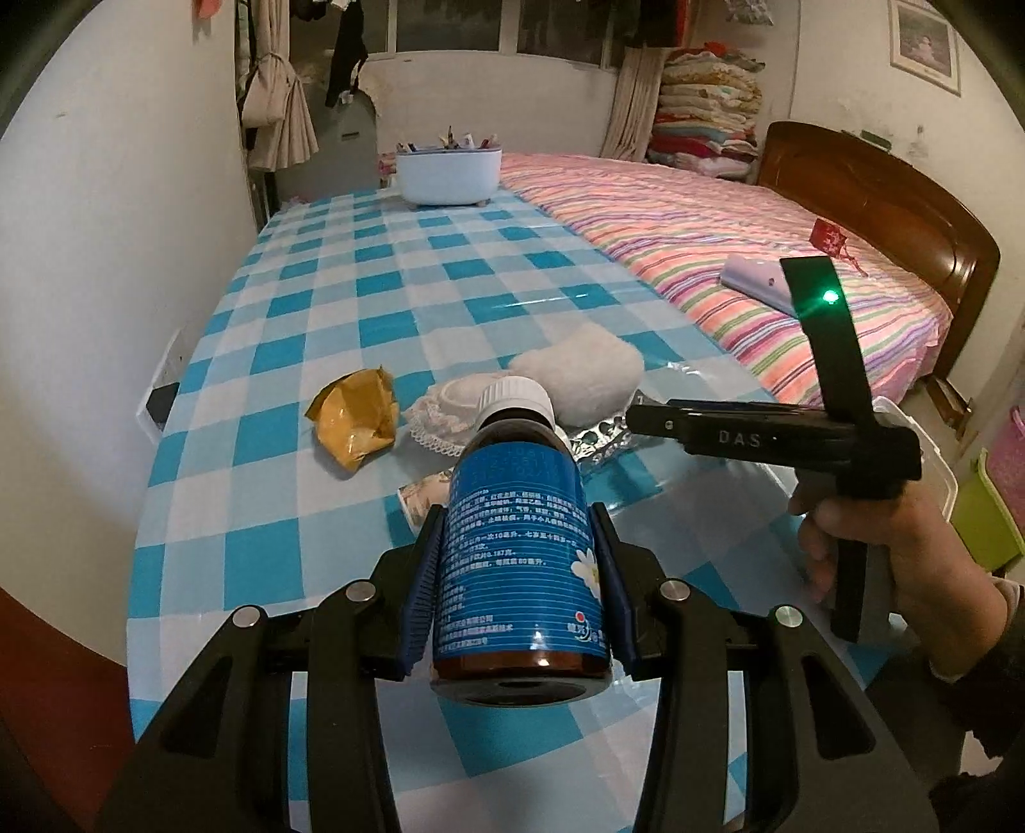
Would the blue label go between two walls 8.7 cm apart?
yes
what depth is the yellow wrapper at
Measure in centimeters. Leave out the unit.
24.3
How far from the camera would you say the white cap is, in centimeters? Leave out the unit.
14.3
